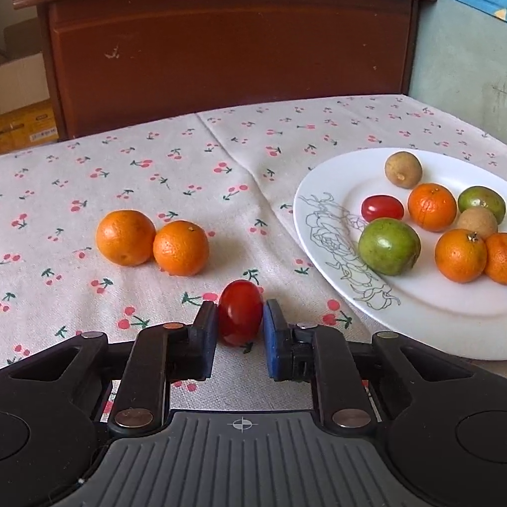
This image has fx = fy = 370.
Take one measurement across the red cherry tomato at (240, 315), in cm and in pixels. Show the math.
Physical size ≈ 2.8 cm
Opposite edges: (240, 280), (240, 346)
Apparent size = 346 - 280 = 66 px
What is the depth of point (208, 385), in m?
0.144
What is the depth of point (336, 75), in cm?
42.0
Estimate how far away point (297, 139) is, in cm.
31.6
